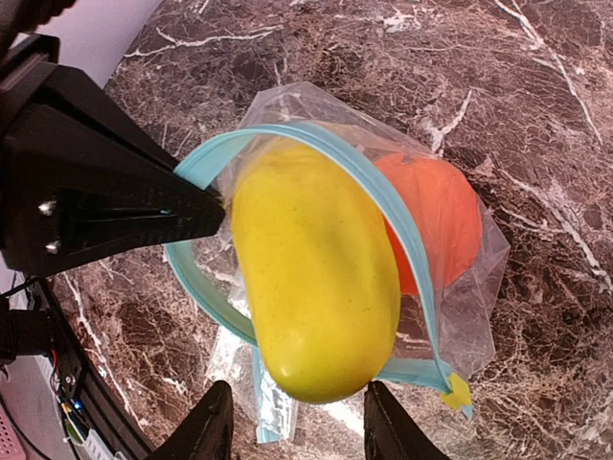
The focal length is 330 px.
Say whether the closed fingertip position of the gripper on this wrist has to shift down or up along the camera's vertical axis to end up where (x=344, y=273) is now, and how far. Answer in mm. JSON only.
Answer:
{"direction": "up", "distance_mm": 40}

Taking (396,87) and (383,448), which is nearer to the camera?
(383,448)

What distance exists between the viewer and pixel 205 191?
113 mm

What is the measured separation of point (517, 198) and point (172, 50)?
405 millimetres

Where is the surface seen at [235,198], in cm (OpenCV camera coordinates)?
(-2.2, -1.1, 11.6)

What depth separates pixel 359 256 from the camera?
0.295ft

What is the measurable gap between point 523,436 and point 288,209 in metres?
0.209

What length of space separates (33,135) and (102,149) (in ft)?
0.073

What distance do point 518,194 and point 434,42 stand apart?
0.451 ft

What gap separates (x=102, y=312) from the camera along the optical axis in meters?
0.316

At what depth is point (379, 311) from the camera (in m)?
0.088

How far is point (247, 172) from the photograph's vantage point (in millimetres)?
110

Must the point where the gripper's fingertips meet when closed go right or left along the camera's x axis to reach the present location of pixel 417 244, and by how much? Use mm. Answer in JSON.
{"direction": "right", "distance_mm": 32}

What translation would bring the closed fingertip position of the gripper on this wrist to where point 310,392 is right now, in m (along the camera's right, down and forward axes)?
(0.003, -0.008, -0.012)

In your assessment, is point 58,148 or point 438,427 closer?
point 58,148

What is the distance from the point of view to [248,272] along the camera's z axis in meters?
0.100

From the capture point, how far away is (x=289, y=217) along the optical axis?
0.095 metres

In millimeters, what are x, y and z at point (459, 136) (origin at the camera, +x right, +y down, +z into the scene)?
(112, -65, 202)

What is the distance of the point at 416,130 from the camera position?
0.705ft

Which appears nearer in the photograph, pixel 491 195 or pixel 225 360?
pixel 491 195

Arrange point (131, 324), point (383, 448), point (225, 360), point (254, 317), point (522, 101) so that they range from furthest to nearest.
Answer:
point (131, 324) > point (225, 360) > point (522, 101) > point (254, 317) > point (383, 448)

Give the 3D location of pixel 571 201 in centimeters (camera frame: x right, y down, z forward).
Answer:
(17.9, -1.9, 16.3)

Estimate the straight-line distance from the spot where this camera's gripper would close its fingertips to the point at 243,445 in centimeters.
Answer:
18.1

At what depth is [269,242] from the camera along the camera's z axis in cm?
9.6

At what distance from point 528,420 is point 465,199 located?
152mm

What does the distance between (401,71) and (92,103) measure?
21.9 cm

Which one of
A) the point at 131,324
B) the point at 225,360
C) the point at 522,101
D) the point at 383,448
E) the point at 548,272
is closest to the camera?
the point at 383,448
